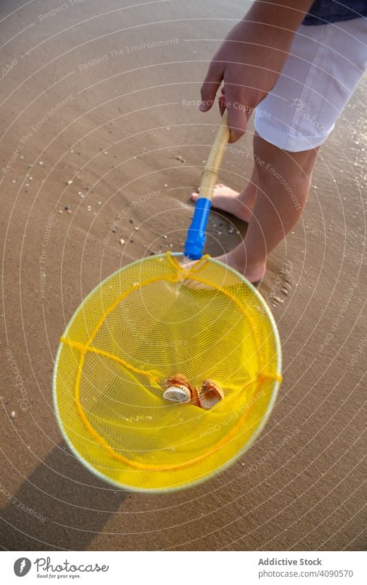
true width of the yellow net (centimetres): 22.1
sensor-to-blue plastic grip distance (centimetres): 68.6
